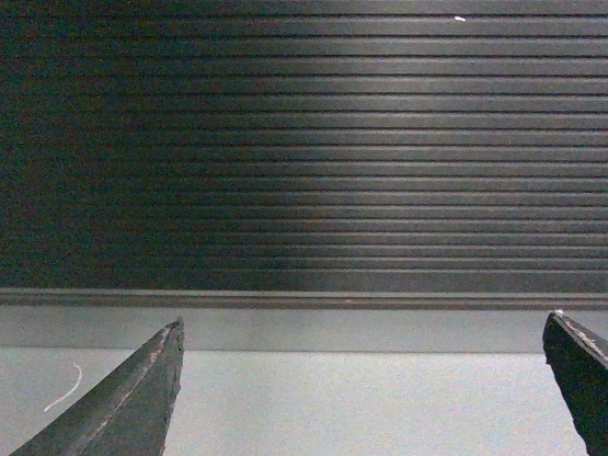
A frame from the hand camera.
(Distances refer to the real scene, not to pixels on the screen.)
From point (432, 300), how far is point (600, 364)? 665 mm.
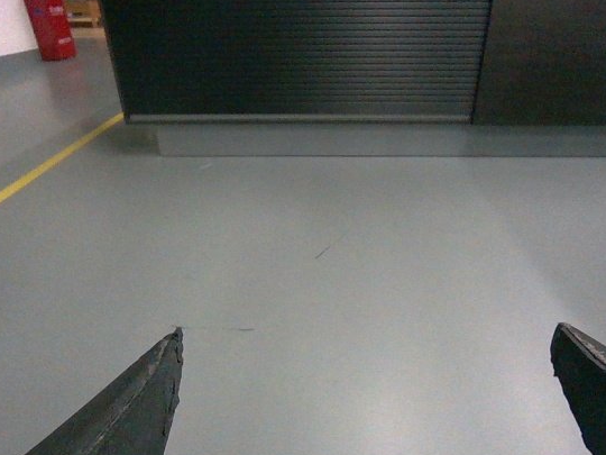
From point (605, 387), how far is point (424, 410)? 757 mm.
